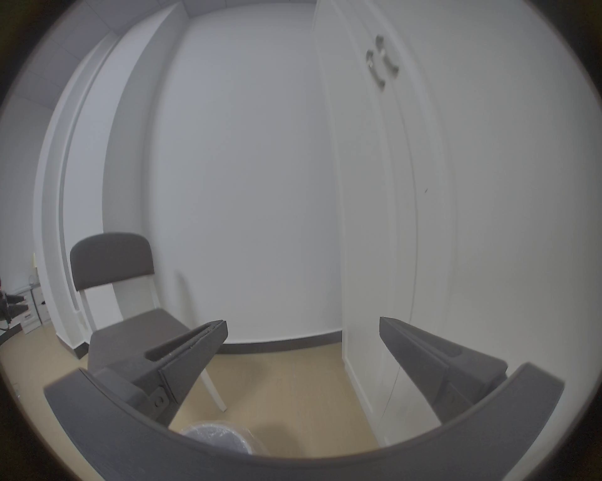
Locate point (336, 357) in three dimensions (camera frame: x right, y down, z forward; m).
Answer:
(0.202, 0.652, 0.787)

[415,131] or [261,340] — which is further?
[261,340]

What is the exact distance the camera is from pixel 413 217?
230 millimetres

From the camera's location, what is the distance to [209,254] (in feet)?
2.55

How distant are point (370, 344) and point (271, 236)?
24.41 inches

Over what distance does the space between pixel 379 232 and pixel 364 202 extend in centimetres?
9.1

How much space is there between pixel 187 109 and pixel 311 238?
1.06 metres

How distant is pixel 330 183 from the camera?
80.0 cm

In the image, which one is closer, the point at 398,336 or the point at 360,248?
the point at 398,336

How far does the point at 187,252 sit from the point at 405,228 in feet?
3.09

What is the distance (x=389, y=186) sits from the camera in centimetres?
28.1

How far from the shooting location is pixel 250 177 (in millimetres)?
759

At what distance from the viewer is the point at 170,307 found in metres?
0.78

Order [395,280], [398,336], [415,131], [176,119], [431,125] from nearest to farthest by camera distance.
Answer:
[398,336] < [431,125] < [415,131] < [395,280] < [176,119]

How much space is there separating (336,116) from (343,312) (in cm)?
74.4

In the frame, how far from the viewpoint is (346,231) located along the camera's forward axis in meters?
0.53

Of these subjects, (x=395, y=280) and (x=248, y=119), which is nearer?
(x=395, y=280)

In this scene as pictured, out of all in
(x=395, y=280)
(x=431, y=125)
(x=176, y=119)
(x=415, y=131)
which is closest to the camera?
(x=431, y=125)

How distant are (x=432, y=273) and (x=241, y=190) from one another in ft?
2.64

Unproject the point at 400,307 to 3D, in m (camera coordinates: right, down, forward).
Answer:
(0.194, 0.131, 0.275)

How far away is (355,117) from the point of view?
35.0 centimetres

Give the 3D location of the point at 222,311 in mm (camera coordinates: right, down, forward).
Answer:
(-437, 393, 812)

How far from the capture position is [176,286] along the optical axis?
0.77 m
